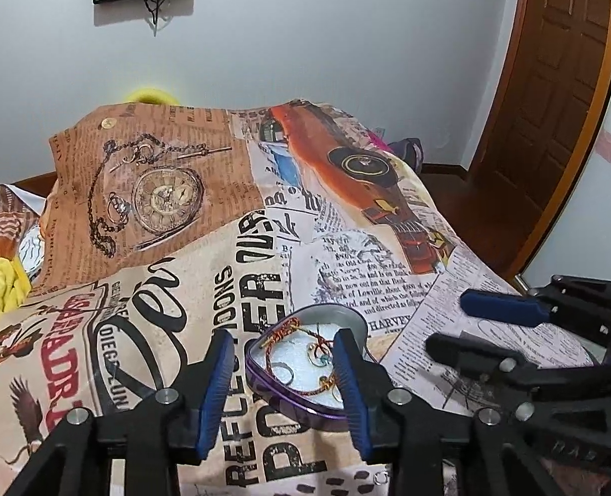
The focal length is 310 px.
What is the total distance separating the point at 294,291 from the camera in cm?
29.9

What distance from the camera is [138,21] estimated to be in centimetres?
85.2

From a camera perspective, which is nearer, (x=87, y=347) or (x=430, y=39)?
(x=87, y=347)

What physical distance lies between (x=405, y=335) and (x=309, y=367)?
0.360 feet

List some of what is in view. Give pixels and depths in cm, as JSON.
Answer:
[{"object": "white wall", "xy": [334, 38], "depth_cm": 121.5}]

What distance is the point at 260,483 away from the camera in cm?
15.6

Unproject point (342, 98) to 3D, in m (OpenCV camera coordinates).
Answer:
(0.199, -0.777, 1.461)

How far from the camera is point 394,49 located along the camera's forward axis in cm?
133.8

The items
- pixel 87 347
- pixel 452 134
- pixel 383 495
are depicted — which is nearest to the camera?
pixel 383 495

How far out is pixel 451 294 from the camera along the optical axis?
0.33 meters

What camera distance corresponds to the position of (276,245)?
347 mm

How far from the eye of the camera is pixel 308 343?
0.23 m

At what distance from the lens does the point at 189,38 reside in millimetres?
999

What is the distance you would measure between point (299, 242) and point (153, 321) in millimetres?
187

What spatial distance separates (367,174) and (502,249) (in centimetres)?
134.1

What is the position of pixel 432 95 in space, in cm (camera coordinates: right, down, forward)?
(78.4, -93.3, 161.1)

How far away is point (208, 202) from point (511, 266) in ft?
4.23

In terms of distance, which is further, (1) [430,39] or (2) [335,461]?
(1) [430,39]
